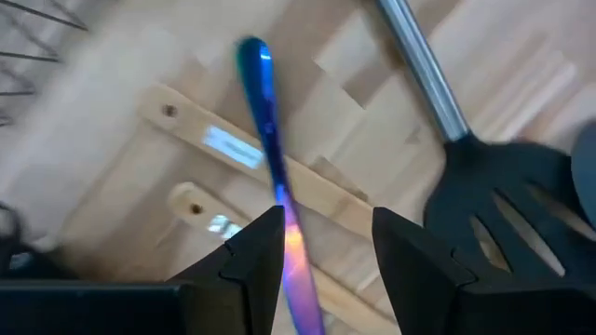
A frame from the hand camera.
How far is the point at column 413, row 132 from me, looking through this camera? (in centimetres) Depth: 20.9 centimetres.
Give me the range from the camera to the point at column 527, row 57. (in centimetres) I'd estimate 20.6 centimetres.
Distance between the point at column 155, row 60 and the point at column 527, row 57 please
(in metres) 0.249 metres or so.
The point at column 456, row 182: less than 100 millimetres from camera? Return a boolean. false
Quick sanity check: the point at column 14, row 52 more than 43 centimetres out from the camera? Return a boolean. false
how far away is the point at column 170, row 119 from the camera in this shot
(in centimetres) Roughly 19.1 centimetres from the viewpoint.
